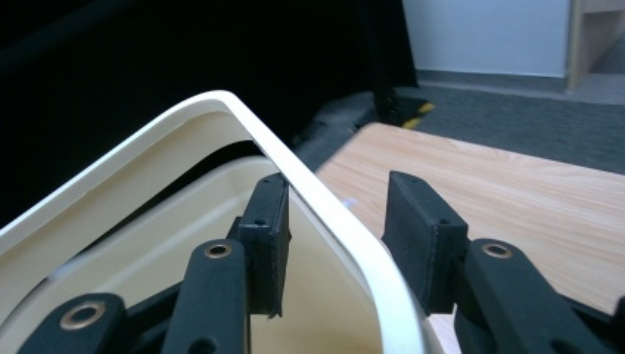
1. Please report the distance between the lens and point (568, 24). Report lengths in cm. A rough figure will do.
116
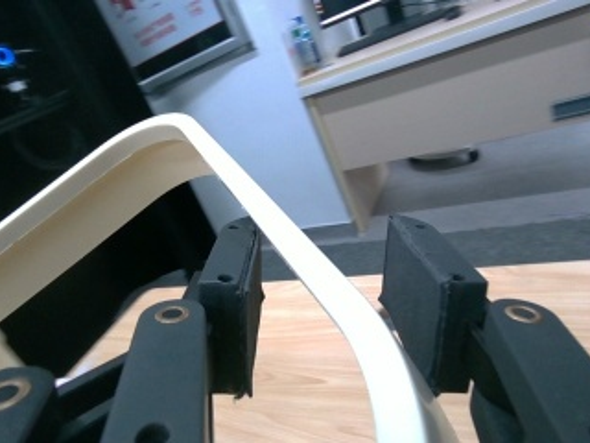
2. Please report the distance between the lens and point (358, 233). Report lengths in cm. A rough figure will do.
179
